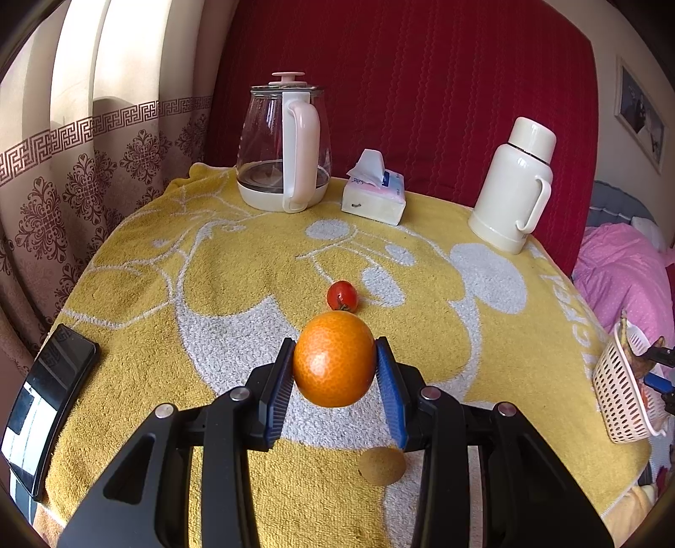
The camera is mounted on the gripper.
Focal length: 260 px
camera depth of the surface at column 299, row 423: 153 millimeters.
camera depth of the surface at column 193, row 81: 566 millimeters.
camera depth of the surface at column 177, row 263: 241 millimeters.
camera depth of the surface at column 269, row 256: 273 millimeters.
camera depth of the surface at column 256, row 277: 250 millimeters.
camera depth of the surface at column 434, row 369: 200 millimeters.
measured depth of the surface at column 180, row 319: 196 millimeters.
